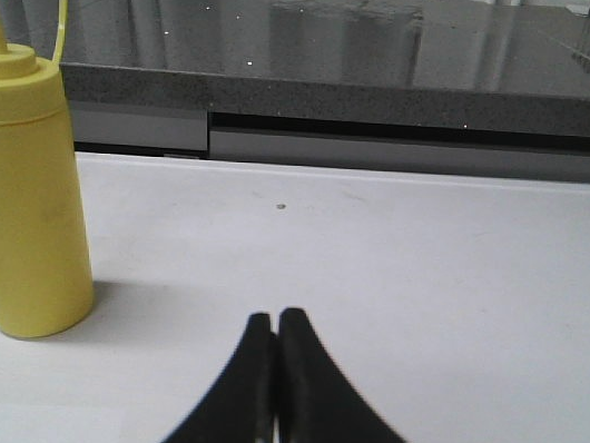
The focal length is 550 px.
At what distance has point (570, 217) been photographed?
0.530 m

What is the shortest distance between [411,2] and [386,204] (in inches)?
24.85

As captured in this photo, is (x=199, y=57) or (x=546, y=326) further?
(x=199, y=57)

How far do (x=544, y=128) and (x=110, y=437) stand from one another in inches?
19.10

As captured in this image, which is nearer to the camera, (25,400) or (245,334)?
(245,334)

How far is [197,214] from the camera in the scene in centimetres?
49.0

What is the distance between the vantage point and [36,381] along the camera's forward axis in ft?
1.029

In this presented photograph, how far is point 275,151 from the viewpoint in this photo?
59.3cm

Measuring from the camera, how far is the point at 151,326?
360mm

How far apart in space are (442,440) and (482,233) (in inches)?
9.28

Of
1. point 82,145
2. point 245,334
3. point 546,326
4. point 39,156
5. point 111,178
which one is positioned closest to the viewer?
point 245,334

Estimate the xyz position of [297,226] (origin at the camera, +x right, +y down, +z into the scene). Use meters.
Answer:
(0.002, 0.004, 0.484)

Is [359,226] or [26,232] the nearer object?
[26,232]

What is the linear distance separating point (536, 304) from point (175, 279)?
265mm

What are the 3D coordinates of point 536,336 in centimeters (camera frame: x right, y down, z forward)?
(16.2, 7.7, 38.1)

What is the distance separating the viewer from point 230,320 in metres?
0.373

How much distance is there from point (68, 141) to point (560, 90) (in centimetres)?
48.1

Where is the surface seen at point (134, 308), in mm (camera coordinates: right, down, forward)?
(-110, 59, 373)

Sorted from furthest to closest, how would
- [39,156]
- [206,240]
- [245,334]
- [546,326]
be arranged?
[206,240], [546,326], [39,156], [245,334]

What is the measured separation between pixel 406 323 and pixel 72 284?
22.1 cm

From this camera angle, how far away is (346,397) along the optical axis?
0.081m

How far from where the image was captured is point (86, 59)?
547 mm

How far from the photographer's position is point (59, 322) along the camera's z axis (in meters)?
0.341
